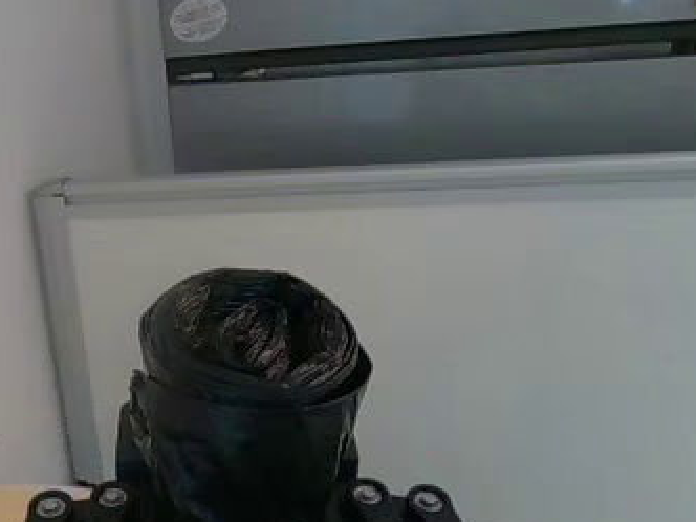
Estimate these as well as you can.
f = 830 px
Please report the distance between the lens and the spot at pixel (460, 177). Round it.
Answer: 68 cm
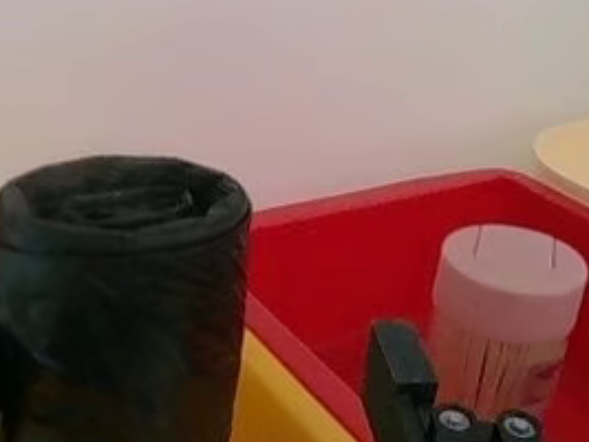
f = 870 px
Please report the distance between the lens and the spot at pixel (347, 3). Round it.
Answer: 44 cm
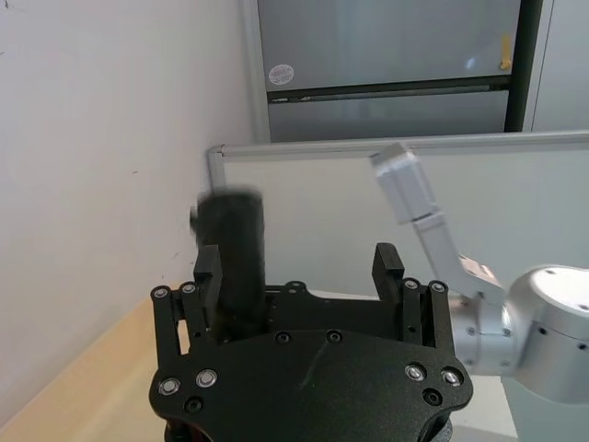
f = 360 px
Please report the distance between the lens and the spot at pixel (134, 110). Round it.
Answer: 54 cm
